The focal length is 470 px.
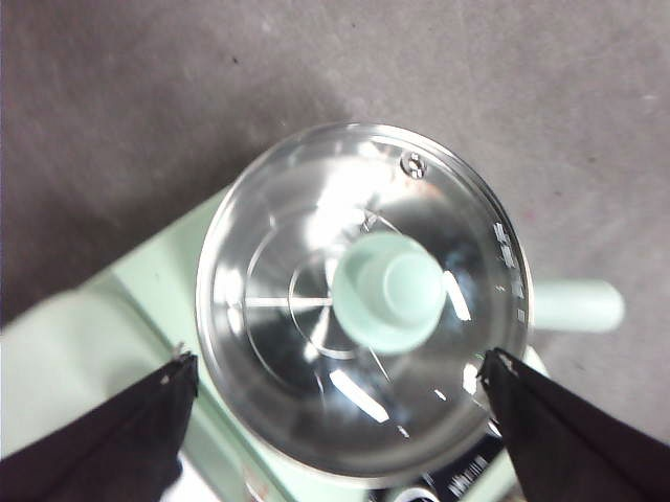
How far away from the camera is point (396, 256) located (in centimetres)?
17.7

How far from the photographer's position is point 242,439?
0.266 metres

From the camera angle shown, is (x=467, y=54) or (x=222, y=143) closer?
(x=222, y=143)

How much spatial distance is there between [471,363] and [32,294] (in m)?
0.272

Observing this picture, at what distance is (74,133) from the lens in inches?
12.78

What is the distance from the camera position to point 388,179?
242mm

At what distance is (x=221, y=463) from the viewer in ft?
0.813

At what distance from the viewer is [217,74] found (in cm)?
35.6

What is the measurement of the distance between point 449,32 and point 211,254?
32.4 cm

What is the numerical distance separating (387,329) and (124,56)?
28.7 centimetres

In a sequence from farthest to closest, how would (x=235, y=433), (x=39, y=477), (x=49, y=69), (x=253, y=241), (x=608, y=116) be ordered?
1. (x=608, y=116)
2. (x=49, y=69)
3. (x=235, y=433)
4. (x=253, y=241)
5. (x=39, y=477)

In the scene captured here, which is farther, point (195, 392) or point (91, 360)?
point (91, 360)

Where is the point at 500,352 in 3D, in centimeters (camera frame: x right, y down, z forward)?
(3.8, 2.4, 11.5)

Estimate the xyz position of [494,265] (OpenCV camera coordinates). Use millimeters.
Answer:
(76, 7, 237)

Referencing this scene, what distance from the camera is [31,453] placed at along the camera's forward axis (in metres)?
0.078

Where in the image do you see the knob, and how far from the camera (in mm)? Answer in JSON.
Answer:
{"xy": [388, 291], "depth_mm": 172}

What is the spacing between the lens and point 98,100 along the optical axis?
13.06 inches

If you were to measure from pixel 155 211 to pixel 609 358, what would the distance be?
1.277 feet
